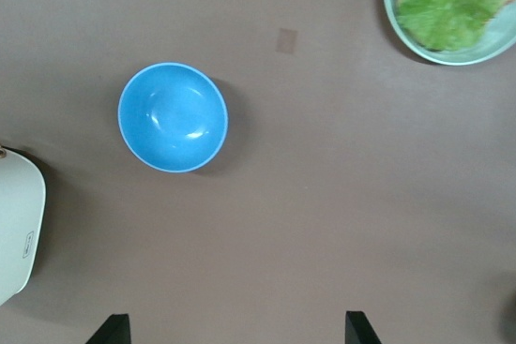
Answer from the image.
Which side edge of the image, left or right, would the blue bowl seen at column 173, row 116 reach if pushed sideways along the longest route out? Right
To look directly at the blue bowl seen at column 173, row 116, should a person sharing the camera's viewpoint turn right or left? Left
